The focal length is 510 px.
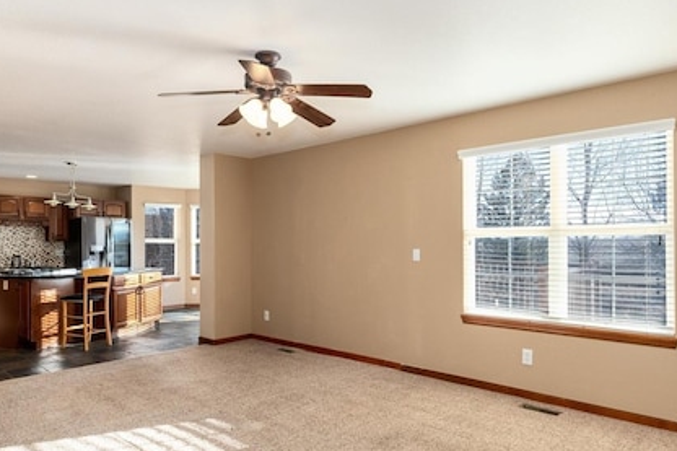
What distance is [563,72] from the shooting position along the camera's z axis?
360cm

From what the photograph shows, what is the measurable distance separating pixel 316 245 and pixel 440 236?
1.66 m

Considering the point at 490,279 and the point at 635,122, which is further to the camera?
the point at 490,279

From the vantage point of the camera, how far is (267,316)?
21.4ft

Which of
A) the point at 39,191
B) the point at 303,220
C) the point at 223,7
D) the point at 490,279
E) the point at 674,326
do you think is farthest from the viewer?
the point at 39,191

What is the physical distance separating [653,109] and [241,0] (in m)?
2.94

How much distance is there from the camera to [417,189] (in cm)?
502

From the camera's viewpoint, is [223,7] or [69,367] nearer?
[223,7]

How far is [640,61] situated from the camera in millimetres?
3409

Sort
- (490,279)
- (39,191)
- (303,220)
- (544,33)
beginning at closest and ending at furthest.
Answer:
(544,33) → (490,279) → (303,220) → (39,191)

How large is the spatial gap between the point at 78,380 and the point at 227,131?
2.81 m

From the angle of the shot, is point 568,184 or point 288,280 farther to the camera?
point 288,280

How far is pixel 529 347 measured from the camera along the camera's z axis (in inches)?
167

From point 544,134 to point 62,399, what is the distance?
14.8ft

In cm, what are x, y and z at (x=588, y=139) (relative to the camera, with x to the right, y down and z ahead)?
(187, -64, 398)

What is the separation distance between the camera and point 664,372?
3.59 meters

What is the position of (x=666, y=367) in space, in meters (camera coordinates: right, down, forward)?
(2.21, 0.97, 3.59)

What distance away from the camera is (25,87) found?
11.7 feet

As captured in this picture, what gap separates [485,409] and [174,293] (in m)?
7.30

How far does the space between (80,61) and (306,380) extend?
3232 mm

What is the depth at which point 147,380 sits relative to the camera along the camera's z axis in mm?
4658

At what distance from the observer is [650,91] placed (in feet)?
12.2

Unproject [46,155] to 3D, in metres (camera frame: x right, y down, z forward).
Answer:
(-3.74, -0.89, 6.26)
